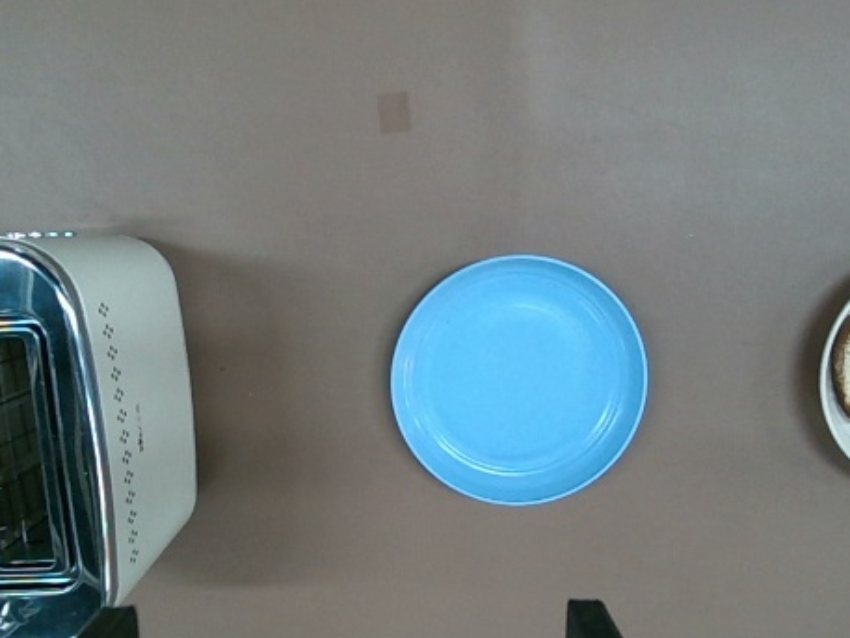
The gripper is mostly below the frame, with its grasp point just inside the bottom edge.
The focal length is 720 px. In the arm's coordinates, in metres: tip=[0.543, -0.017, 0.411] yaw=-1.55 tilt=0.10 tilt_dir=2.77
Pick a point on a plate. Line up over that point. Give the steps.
Plate: at (519, 356)
Spot straight below the gripper: (409, 336)
Gap right in the picture ~ 0.086 m
Gap up in the picture ~ -0.020 m
Picture right, in the arm's axes = (cos(yaw), sin(yaw)) = (cos(-1.55), sin(-1.55)) = (0.021, -1.000)
Picture up, in the arm's axes = (-sin(yaw), cos(yaw)) = (1.000, 0.021)
Move = gap right * picture right + gap up * picture up = 0.086 * (0.021, -1.000) + (-0.020) * (1.000, 0.021) = (-0.018, -0.086) m
Goal = tip + move = (0.543, -0.017) + (-0.018, -0.086) = (0.525, -0.103) m
Distance to move = sqrt((-0.018)**2 + (-0.086)**2) = 0.088 m
Already lined up (within 0.02 m)? 0.088 >= 0.02, so no
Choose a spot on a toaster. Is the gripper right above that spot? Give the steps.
Toaster: at (49, 330)
Spot straight below the gripper: (409, 336)
Gap right in the picture ~ -0.195 m
Gap up in the picture ~ 0.032 m
Picture right, in the arm's axes = (cos(yaw), sin(yaw)) = (cos(-1.55), sin(-1.55)) = (0.021, -1.000)
Picture up, in the arm's axes = (-sin(yaw), cos(yaw)) = (1.000, 0.021)
Move = gap right * picture right + gap up * picture up = -0.195 * (0.021, -1.000) + 0.032 * (1.000, 0.021) = (0.028, 0.196) m
Goal = tip + move = (0.543, -0.017) + (0.028, 0.196) = (0.571, 0.179) m
Distance to move = sqrt(0.028**2 + 0.196**2) = 0.198 m
Lined up (within 0.02 m)? 0.198 >= 0.02, so no
